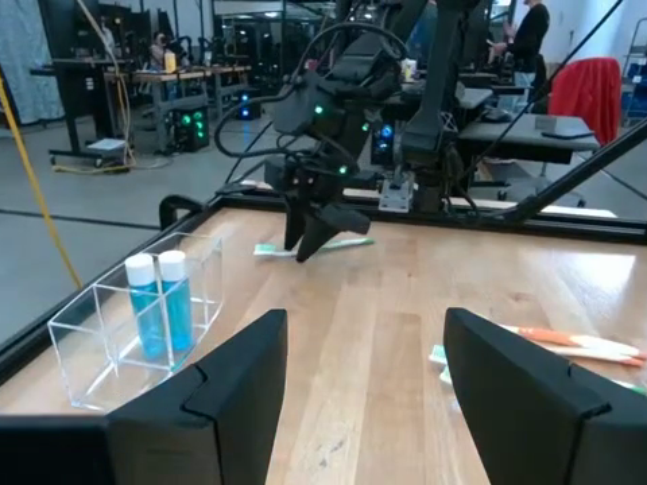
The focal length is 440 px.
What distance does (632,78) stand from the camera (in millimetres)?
5099

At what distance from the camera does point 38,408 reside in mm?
334

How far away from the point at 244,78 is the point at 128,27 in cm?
147.8

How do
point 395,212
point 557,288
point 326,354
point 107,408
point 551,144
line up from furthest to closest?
point 551,144
point 395,212
point 557,288
point 326,354
point 107,408

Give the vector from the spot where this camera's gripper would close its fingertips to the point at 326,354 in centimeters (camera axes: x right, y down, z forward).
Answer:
(-0.7, 8.5, 29.7)

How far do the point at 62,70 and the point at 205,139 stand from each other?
143.5 cm

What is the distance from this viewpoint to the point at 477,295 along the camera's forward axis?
514mm

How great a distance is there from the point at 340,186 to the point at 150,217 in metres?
2.685

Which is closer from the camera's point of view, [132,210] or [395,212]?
[395,212]

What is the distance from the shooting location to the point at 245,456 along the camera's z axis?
2.81 inches

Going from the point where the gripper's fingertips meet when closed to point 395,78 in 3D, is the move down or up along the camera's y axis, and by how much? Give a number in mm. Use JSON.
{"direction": "up", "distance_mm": 217}

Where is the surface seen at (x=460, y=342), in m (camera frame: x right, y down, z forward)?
(0.030, 0.022, 0.095)

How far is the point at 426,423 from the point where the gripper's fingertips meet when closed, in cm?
26.2

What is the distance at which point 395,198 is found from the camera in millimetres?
774

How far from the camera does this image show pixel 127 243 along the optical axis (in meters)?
2.617

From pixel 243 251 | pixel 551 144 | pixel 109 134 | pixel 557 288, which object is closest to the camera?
pixel 557 288

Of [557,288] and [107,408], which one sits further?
[557,288]

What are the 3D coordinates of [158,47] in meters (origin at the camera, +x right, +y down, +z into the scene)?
(-1.681, -1.984, 4.433)

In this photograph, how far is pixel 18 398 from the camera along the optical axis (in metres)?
0.344

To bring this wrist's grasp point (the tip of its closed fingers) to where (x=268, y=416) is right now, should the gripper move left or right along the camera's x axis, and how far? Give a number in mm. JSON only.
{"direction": "left", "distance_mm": 21}

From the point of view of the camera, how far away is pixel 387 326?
45.4cm

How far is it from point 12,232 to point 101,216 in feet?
1.700

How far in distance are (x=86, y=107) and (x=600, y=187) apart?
14.898 ft

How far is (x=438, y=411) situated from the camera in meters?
0.345

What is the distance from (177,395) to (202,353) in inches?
14.30

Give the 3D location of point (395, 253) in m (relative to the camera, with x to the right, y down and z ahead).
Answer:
(0.102, 0.016, 0.616)

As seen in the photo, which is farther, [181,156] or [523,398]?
[181,156]
